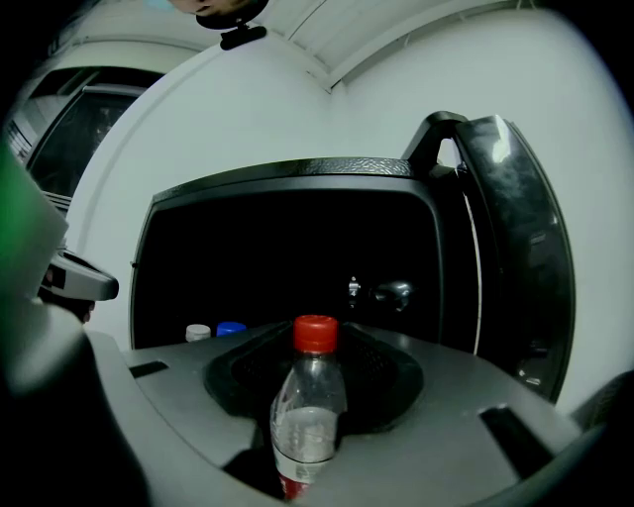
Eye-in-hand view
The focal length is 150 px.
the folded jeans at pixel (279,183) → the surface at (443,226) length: no folded jeans in view
